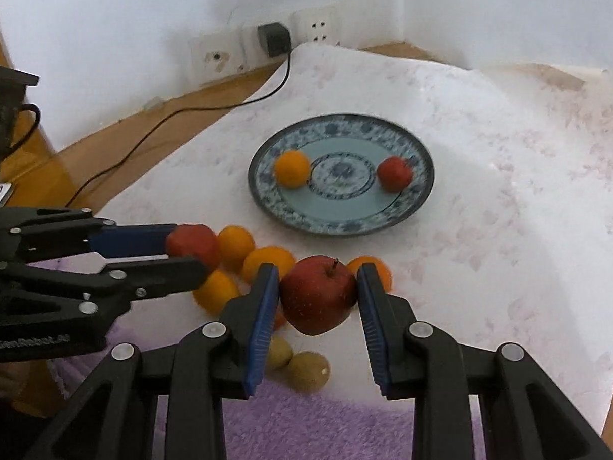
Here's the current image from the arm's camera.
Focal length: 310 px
**Question:** will need to grip the blue-patterned ceramic plate, how wide is it
(in cm) Just the number.
**Answer:** 17.5

**Question:** How far does the small red fruit near (x=395, y=176) sit from the blue-patterned ceramic plate near (x=343, y=201) (cm)? Just the number.
**Answer:** 5.2

